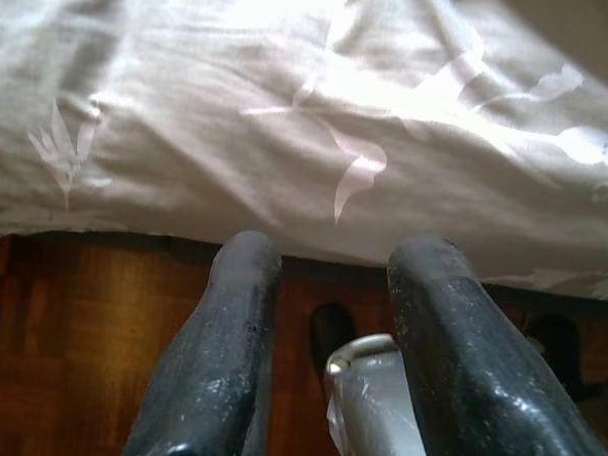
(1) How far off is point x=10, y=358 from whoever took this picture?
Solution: 68.1 centimeters
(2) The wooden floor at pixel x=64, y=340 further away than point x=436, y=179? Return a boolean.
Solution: True
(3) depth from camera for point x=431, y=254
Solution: 8.4 centimeters
